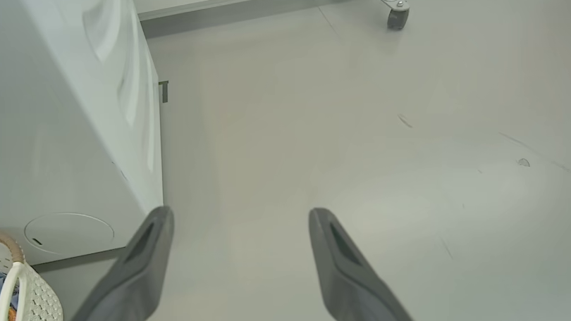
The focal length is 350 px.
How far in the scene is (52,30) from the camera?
242mm

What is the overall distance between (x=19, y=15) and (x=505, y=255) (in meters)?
0.590

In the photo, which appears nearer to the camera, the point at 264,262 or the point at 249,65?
the point at 264,262

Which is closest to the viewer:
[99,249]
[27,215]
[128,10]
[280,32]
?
[27,215]

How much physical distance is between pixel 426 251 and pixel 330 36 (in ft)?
1.843

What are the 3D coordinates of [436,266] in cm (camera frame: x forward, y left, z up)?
(48.2, -19.4, -13.9)

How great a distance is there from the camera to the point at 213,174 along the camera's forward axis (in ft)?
1.896

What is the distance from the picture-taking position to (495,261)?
48.9 cm

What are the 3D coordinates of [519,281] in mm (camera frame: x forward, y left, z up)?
(471, -290, -152)

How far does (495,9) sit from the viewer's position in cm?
92.7

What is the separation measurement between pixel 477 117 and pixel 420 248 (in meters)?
0.300

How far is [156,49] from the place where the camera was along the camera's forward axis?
84.9 centimetres

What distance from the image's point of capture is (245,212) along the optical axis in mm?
528

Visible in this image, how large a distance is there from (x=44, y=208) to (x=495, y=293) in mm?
550

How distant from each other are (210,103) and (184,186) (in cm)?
21.5

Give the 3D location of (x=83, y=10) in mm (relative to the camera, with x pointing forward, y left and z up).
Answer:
(319, 197, 149)

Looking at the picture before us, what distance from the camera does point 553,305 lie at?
0.452 meters

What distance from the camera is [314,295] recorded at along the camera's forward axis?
17.61 inches

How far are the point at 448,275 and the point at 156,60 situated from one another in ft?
2.404

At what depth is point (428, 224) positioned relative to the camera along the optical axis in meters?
0.524

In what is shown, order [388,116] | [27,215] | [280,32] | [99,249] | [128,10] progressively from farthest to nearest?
[280,32], [388,116], [128,10], [99,249], [27,215]

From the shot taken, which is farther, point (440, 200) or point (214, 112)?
point (214, 112)

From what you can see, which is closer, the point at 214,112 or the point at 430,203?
the point at 430,203
